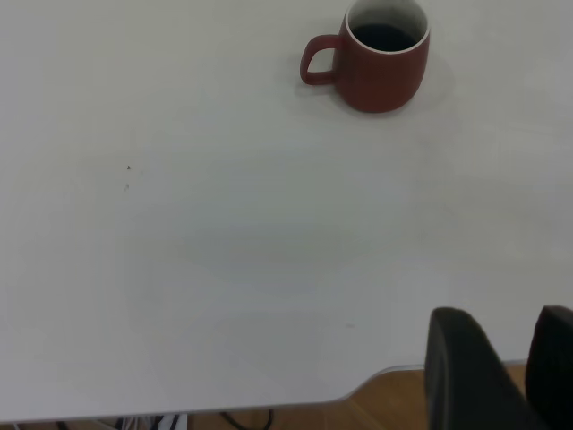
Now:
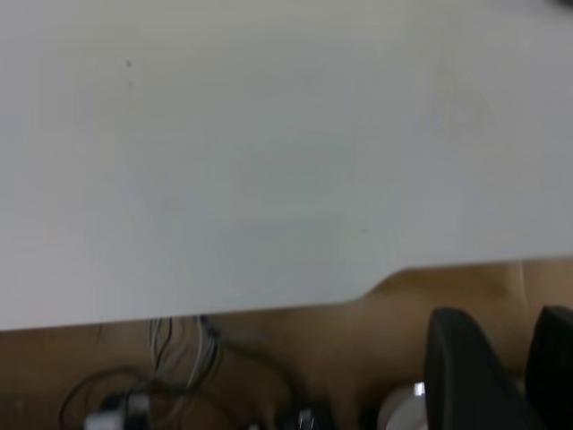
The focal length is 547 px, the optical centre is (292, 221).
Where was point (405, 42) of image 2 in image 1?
[386, 158]
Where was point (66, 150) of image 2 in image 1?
[55, 240]
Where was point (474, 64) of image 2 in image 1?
[450, 179]
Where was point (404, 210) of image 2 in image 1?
[389, 308]
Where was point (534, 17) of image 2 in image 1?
[503, 142]
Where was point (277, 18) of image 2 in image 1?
[269, 134]
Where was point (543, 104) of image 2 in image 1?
[517, 215]
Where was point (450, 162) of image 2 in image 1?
[433, 264]
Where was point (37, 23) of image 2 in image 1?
[47, 129]
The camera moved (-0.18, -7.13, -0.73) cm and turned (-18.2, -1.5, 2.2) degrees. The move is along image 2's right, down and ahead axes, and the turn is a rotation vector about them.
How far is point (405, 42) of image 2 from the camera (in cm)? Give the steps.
Same point in image 1: (386, 158)
Lens distortion: small
Corrected for the turn = (386, 158) rotated by (18.2, 1.5, -2.2) degrees = (404, -37)
Disparity in y = -37 - 42 = -79 px
Pixels from centre = -37 - 221 = -258 px
Depth = (focal length · move down - pixels from centre · move ahead) / disparity = (547 · (-7.13) - (-258) · (-0.73)) / (-79) = (-3900.11 - 188.34) / (-79) = -4088.45 / (-79) = 51.8 cm
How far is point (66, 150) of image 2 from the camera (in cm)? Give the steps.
Same point in image 1: (55, 240)
Lens distortion: small
Corrected for the turn = (55, 240) rotated by (18.2, 1.5, -2.2) degrees = (61, 72)
Disparity in y = 72 - 150 = -78 px
Pixels from centre = 72 - 221 = -149 px
Depth = (focal length · move down - pixels from centre · move ahead) / disparity = (547 · (-7.13) - (-149) · (-0.73)) / (-78) = (-3900.11 - 108.77) / (-78) = -4008.88 / (-78) = 51.4 cm
